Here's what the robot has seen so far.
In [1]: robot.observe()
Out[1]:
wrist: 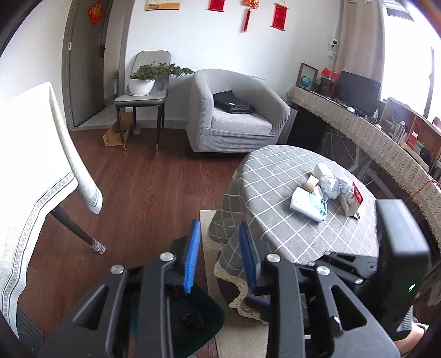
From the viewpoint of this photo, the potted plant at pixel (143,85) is one thousand fifty-five millimetres away.
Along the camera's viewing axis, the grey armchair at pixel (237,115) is one thousand one hundred sixty-nine millimetres out.
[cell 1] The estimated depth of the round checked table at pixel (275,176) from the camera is three hundred sixty-six millimetres.
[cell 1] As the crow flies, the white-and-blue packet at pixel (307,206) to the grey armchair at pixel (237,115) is one thousand thirty-six millimetres.
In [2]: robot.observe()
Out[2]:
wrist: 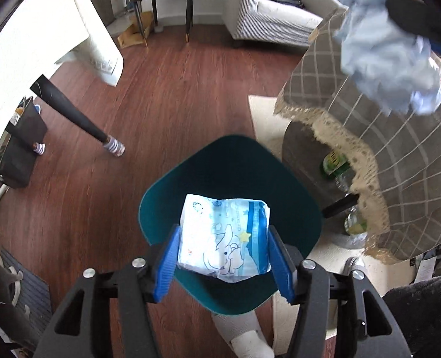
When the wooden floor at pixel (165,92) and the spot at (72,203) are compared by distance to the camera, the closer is the spot at (72,203).
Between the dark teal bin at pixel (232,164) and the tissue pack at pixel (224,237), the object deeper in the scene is the dark teal bin.
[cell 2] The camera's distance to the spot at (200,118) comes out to six hundred fifty-eight millimetres.
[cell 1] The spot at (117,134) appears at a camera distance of one thousand three hundred eighty-one millimetres.
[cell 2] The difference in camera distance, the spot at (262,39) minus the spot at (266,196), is four hundred forty-two millimetres.
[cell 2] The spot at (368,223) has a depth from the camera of one hundred ninety-two millimetres.
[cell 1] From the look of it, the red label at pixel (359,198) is two hundred eighty-six millimetres from the camera.
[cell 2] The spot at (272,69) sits eight hundred forty-six millimetres from the camera.
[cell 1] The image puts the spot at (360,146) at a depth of eight hundred twelve millimetres.
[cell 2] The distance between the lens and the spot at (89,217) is four hundred seventy-nine millimetres.
